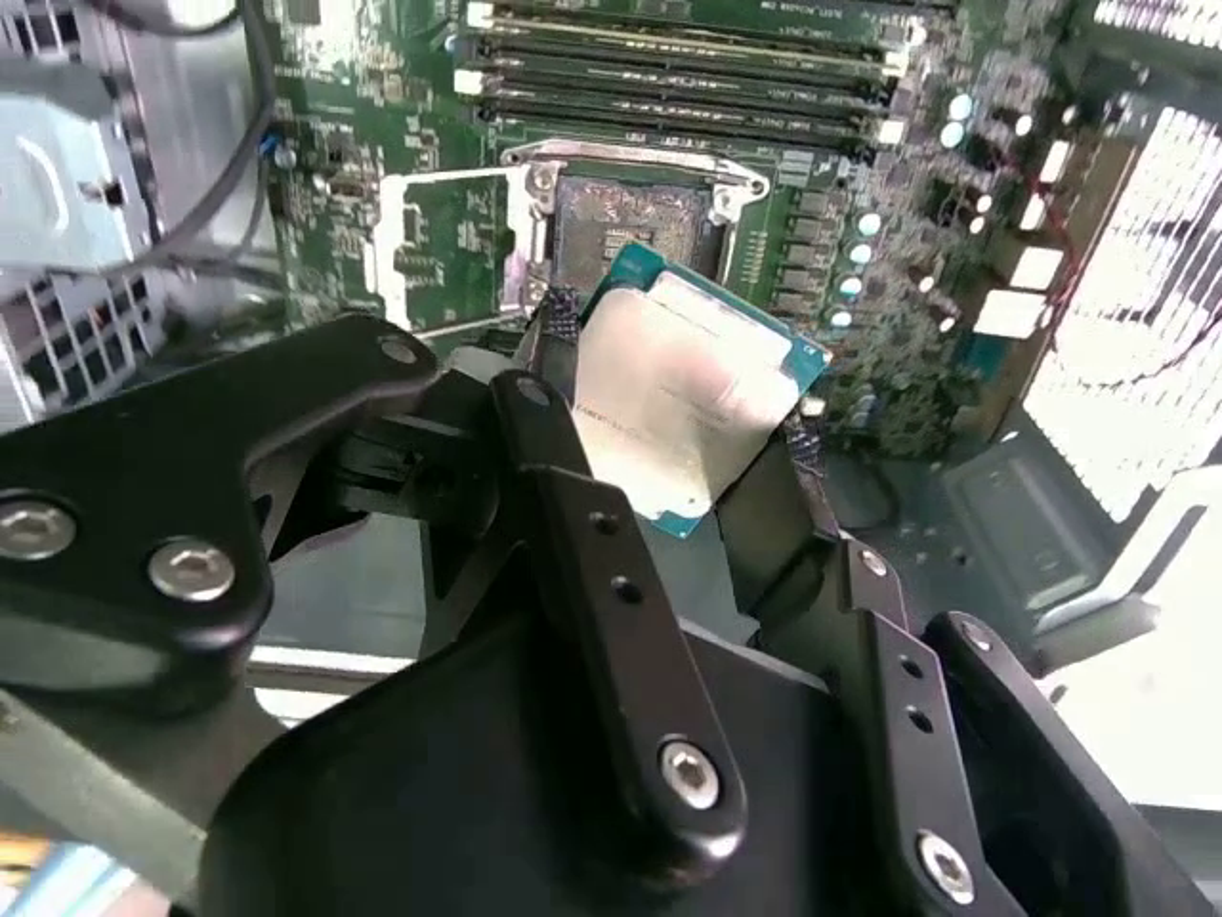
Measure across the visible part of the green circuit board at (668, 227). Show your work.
Actual size ≈ 27.3 cm
Edges: (277, 227), (959, 227)
Apparent size = 959 - 277 = 682 px
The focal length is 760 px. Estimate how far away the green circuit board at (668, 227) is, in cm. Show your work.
Depth = focal length * actual size / apparent size = 760 * 27.3 / 682 = 30.4 cm
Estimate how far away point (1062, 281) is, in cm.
27.9
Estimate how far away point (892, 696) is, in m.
0.09
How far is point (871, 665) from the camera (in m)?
0.09
